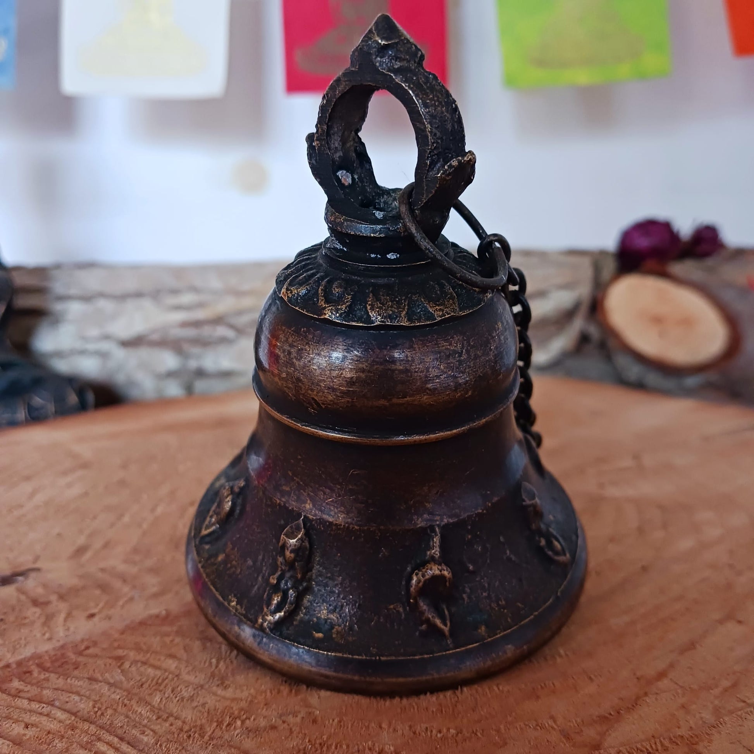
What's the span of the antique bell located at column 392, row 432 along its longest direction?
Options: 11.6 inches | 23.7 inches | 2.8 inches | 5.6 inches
5.6 inches
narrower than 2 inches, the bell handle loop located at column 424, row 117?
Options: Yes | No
Yes
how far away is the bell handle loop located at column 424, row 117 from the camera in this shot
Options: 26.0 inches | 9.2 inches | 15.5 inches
9.2 inches
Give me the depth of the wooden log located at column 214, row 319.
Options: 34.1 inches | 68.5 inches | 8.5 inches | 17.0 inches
17.0 inches
